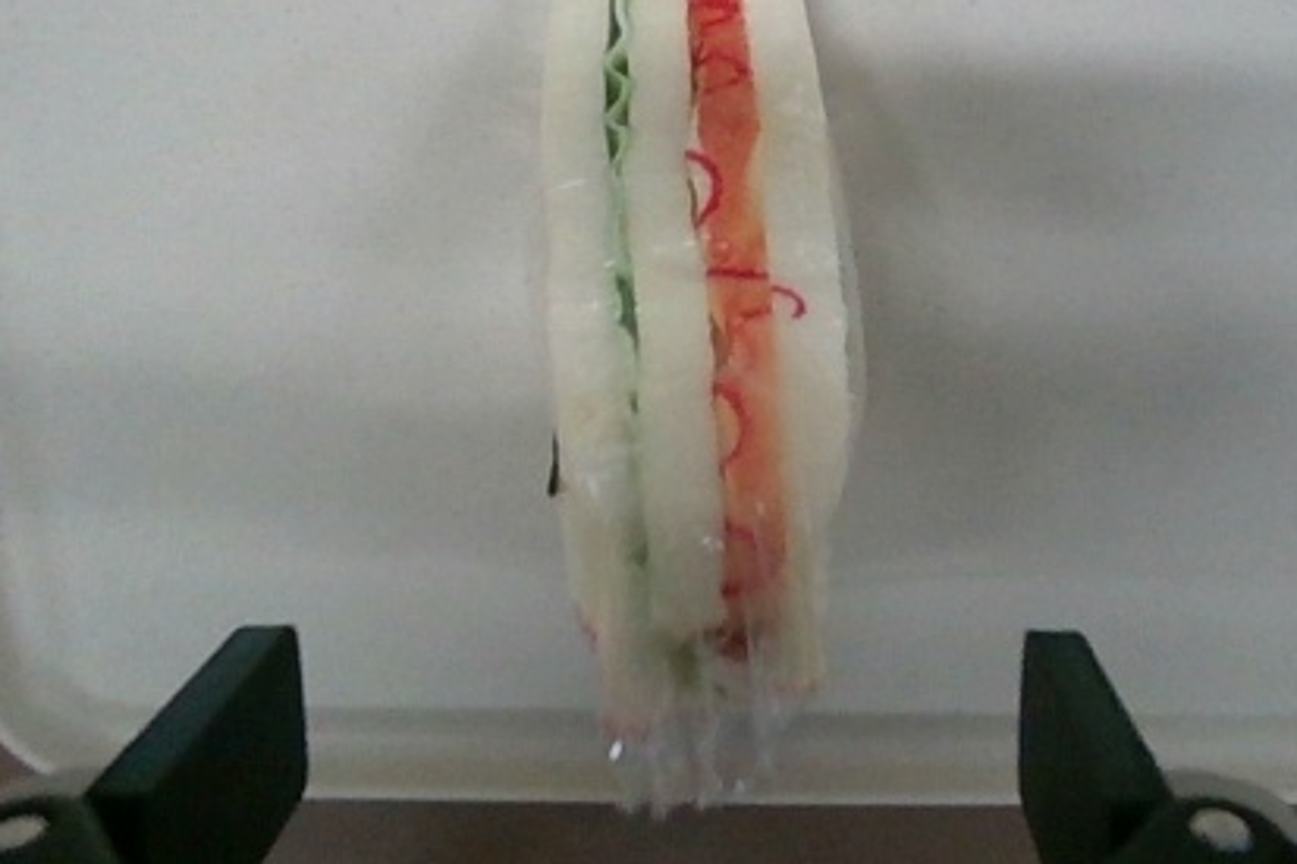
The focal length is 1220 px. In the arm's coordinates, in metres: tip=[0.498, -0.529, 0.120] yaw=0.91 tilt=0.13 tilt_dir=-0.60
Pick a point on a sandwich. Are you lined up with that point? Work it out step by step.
Sandwich: pixel (692, 425)
Spot straight below the gripper: (681, 546)
Offset right in the picture ≈ 0.001 m
Offset up in the picture ≈ 0.018 m
Picture right, in the arm's axes = (cos(yaw), sin(yaw)) = (cos(0.91), sin(0.91)) = (0.614, 0.790)
Picture up, in the arm's axes = (-sin(yaw), cos(yaw)) = (-0.790, 0.614)
Move = offset right × picture right + offset up × picture up = 0.001 × (0.614, 0.790) + 0.018 × (-0.790, 0.614) = (-0.014, 0.012) m
Goal = tip + move = (0.498, -0.529) + (-0.014, 0.012) = (0.484, -0.517) m
Length of the move = √((-0.014)² + 0.012²) = 0.018 m
Lined up (within 0.02 m)? 0.018 < 0.02, so yes
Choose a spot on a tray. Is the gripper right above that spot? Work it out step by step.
Tray: pixel (1257, 114)
Spot straight below the gripper: (681, 546)
Offset right in the picture ≈ 0.120 m
Offset up in the picture ≈ 0.049 m
Picture right, in the arm's axes = (cos(yaw), sin(yaw)) = (cos(0.91), sin(0.91)) = (0.614, 0.790)
Picture up, in the arm's axes = (-sin(yaw), cos(yaw)) = (-0.790, 0.614)
Move = offset right × picture right + offset up × picture up = 0.120 × (0.614, 0.790) + 0.049 × (-0.790, 0.614) = (0.035, 0.125) m
Goal = tip + move = (0.498, -0.529) + (0.035, 0.125) = (0.533, -0.404) m
Length of the move = √(0.035² + 0.125²) = 0.130 m
Lined up (within 0.02 m)? 0.130 ≥ 0.02, so no
